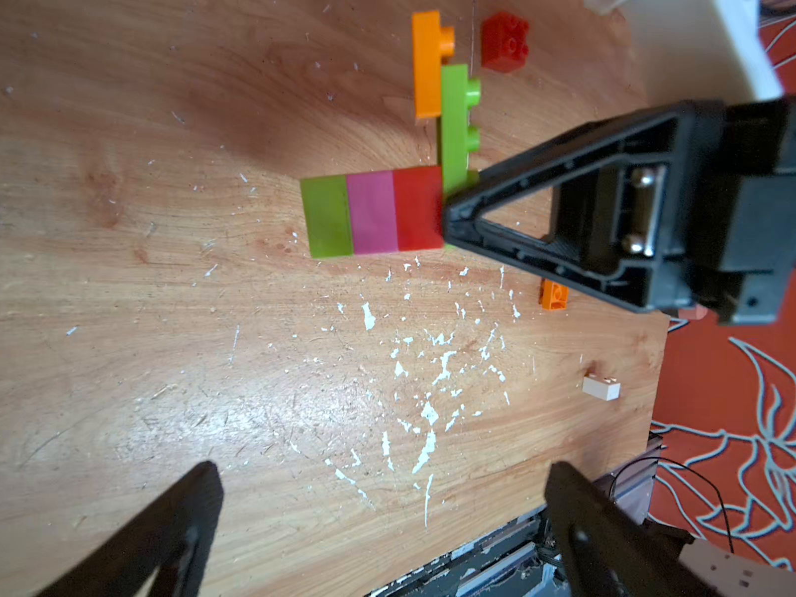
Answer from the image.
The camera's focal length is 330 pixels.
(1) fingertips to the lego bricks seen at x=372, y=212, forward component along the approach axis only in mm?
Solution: ~78mm
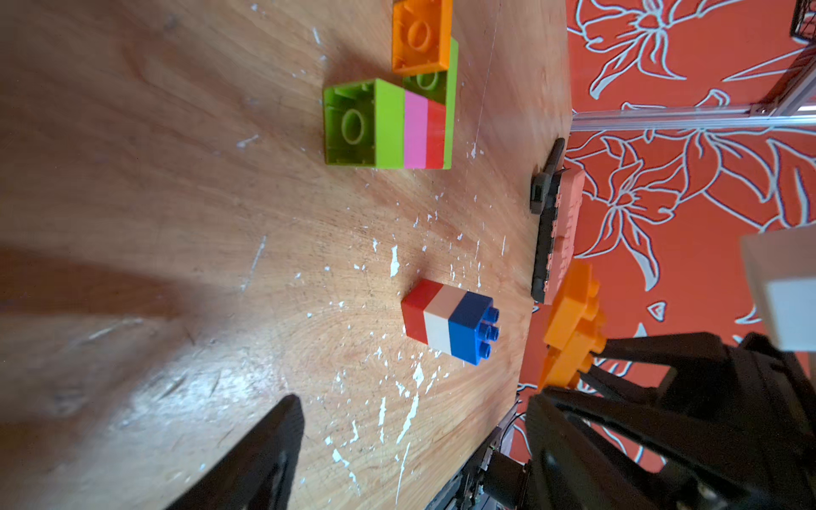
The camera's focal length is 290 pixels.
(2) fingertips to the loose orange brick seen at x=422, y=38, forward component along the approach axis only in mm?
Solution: ~116mm
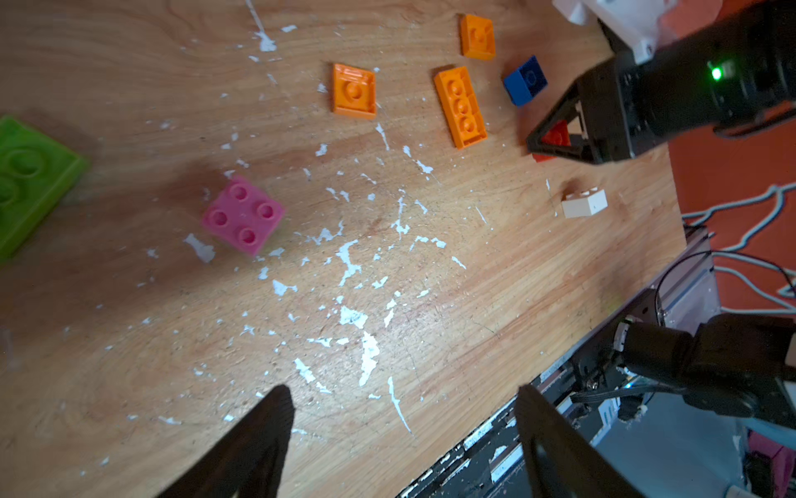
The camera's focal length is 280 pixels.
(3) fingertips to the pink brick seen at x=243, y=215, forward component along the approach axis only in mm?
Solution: ~82mm
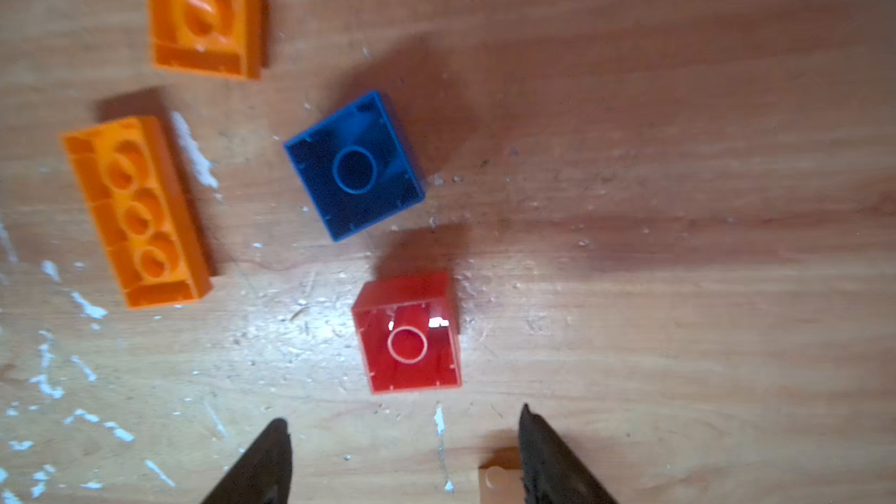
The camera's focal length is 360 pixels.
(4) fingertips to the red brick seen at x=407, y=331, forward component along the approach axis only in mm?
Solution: ~36mm
